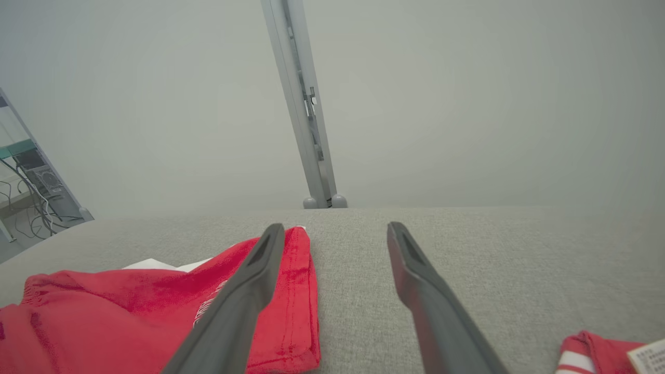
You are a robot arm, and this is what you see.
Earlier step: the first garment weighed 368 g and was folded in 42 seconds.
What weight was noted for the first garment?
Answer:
The first garment weighed 368 g.
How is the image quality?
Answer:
Hazy and low in contrast
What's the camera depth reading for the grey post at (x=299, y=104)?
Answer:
approximately 570 millimetres
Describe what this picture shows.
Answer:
Two dark gripper fingers point over a grey surface with red fabric items on the left and at the lower right, and a metal post stands against a pale wall behind.
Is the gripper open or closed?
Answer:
Open
